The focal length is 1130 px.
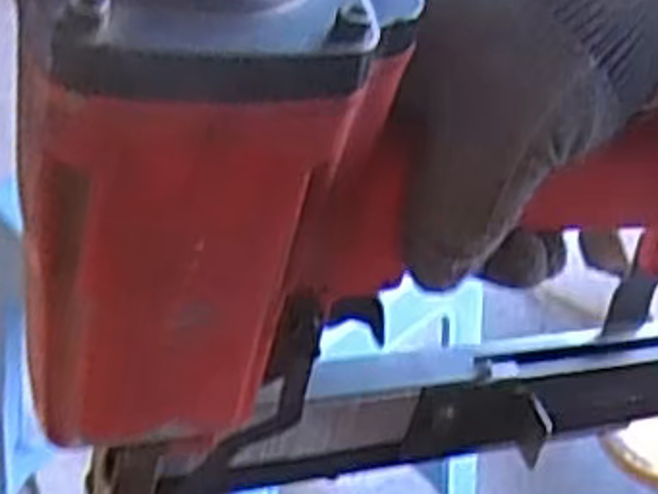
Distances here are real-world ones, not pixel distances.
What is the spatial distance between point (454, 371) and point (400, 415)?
2.6cm

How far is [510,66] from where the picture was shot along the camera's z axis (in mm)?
300

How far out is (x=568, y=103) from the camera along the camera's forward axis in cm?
30.0

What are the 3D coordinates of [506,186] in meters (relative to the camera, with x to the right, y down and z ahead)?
(0.049, -0.016, 0.305)

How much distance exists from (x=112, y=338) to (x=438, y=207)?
92 mm

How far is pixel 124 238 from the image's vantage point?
278 mm

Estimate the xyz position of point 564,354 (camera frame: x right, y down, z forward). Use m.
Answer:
(0.093, 0.042, 0.441)

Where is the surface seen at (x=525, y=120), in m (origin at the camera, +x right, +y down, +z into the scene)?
(0.053, -0.034, 0.299)

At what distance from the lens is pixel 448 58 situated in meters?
0.299

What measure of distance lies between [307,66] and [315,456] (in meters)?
0.201

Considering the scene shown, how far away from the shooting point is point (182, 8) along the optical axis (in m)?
0.251

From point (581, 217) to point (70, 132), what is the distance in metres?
0.175

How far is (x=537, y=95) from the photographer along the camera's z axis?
0.298 metres

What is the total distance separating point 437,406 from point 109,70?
221 millimetres

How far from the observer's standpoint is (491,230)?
1.027 feet

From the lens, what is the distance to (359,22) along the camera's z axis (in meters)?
0.256

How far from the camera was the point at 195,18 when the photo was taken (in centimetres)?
25.0
